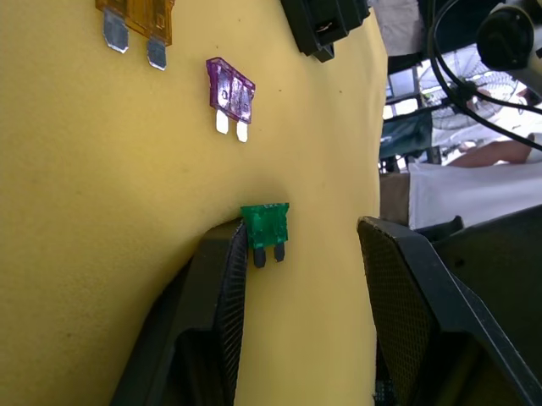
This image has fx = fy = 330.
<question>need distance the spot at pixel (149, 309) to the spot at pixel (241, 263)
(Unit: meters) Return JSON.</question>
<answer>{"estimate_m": 0.022}</answer>
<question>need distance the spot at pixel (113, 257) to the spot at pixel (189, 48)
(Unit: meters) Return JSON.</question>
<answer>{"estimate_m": 0.058}</answer>
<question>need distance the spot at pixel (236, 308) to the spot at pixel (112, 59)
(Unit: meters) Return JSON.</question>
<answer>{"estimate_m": 0.059}</answer>
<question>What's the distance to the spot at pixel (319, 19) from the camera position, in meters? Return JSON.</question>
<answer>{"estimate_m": 0.149}</answer>
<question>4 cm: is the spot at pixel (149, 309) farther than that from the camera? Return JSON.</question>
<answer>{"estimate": true}</answer>
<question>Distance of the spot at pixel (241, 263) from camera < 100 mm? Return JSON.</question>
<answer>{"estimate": true}</answer>
